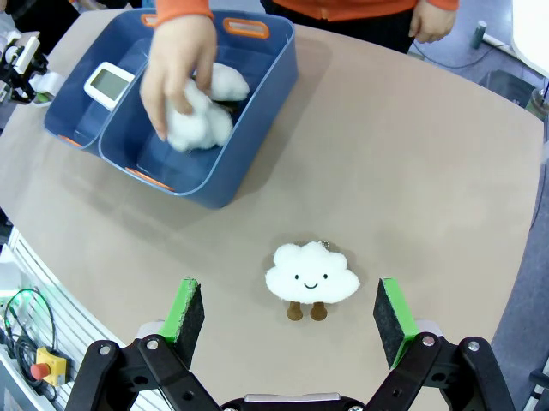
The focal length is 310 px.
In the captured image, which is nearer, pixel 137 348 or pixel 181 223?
pixel 137 348

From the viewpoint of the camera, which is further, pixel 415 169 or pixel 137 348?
pixel 415 169

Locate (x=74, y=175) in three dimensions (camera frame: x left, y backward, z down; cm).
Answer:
(38.3, -50.6, -6.9)

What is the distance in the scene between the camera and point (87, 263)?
0.45 meters

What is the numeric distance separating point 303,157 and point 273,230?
10.7cm

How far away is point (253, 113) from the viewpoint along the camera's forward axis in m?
0.36

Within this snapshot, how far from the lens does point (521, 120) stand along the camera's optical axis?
35.9 cm

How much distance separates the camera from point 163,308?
40.5cm

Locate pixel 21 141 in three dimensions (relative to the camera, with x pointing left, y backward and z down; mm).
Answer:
(649, -591, -179)

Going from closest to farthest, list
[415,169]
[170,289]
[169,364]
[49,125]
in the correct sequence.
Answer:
[169,364]
[415,169]
[170,289]
[49,125]

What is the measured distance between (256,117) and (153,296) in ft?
0.93

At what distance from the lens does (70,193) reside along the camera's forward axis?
1.628 ft

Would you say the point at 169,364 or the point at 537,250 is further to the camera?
the point at 537,250

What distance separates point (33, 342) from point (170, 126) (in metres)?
0.69

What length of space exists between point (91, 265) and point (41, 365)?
0.34 meters

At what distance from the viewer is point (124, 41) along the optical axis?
0.53 m

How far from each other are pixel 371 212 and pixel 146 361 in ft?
1.11

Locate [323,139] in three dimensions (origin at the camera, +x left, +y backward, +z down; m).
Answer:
(-0.066, -0.415, -0.098)

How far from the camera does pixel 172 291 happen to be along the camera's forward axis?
1.337ft

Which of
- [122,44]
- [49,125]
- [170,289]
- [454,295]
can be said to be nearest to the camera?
[454,295]

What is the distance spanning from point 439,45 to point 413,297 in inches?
63.89

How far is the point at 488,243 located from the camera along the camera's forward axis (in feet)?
1.10

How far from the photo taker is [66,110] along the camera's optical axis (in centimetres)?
48.2
